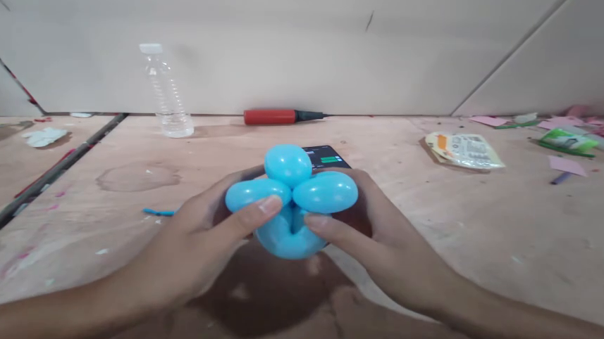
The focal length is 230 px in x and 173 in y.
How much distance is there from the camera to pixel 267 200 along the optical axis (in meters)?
0.17

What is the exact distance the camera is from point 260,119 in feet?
1.67

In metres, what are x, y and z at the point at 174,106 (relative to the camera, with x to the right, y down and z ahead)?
(-0.243, -0.159, 0.390)

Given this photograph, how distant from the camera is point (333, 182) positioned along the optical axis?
19.4 centimetres

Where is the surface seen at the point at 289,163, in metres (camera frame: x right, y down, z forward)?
(-0.011, -0.007, 0.201)

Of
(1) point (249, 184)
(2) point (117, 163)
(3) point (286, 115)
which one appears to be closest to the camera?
(1) point (249, 184)

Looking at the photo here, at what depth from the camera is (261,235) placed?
18.7 cm

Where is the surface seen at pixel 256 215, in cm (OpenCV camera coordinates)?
(-3.1, 4.1, 16.0)

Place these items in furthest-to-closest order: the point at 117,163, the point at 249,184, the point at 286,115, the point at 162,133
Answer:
1. the point at 286,115
2. the point at 162,133
3. the point at 117,163
4. the point at 249,184

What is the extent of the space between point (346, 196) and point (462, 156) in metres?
0.44

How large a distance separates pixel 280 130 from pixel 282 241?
391mm

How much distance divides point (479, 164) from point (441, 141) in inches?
3.78

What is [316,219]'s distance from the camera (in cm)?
17.9

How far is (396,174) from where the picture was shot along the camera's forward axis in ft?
1.45

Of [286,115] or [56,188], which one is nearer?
[56,188]

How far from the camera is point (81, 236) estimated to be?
25.5 cm

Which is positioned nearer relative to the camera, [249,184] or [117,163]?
[249,184]

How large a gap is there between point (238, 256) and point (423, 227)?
0.25 meters

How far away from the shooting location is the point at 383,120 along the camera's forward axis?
640mm

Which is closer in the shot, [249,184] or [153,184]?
[249,184]

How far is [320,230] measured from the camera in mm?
178

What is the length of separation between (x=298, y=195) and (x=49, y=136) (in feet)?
1.74

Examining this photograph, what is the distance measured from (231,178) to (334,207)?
0.09 m
